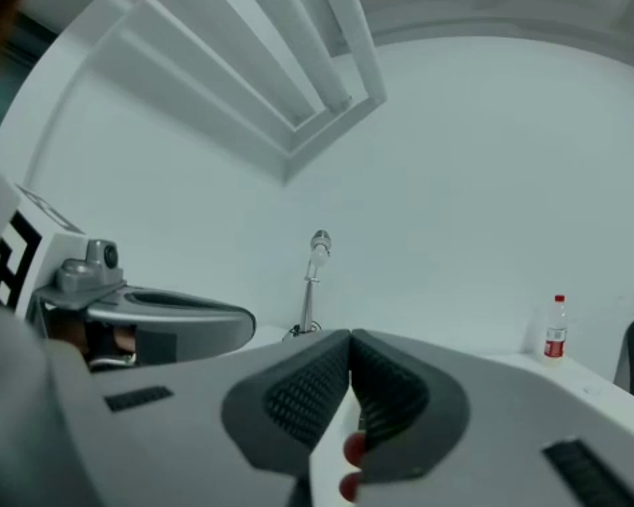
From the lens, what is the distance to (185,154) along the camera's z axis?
1.928ft

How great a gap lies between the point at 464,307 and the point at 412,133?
0.735m

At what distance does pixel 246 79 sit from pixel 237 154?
15.52 inches

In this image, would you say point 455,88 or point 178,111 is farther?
point 455,88

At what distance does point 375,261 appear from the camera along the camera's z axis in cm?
75.9

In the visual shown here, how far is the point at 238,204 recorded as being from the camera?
79.6 centimetres

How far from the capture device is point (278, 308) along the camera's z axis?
0.960 metres

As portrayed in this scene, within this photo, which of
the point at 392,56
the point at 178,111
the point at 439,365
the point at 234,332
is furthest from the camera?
the point at 392,56

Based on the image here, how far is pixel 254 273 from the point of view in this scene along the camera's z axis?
88.7 cm

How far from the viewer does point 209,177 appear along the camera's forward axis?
0.676 metres

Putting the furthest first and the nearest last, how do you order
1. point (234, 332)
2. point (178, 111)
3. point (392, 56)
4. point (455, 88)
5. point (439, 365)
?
point (392, 56) → point (455, 88) → point (178, 111) → point (234, 332) → point (439, 365)

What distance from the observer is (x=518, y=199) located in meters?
0.504

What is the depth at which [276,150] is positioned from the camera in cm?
94.6

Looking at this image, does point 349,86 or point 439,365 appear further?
point 349,86

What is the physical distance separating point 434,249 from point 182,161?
36.57 inches

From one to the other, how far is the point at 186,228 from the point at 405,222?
780 millimetres

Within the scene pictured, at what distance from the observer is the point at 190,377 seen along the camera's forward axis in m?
0.057

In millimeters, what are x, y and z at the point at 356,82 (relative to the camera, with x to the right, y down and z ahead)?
(192, -938, 864)

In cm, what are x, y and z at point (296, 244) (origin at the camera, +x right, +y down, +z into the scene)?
(-9.7, -4.3, 93.9)

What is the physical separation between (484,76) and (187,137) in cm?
131.5

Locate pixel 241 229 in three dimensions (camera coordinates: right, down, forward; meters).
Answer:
(-0.313, -0.095, 0.818)

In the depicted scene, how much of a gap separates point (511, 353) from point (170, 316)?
907mm

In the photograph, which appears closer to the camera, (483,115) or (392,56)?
(483,115)
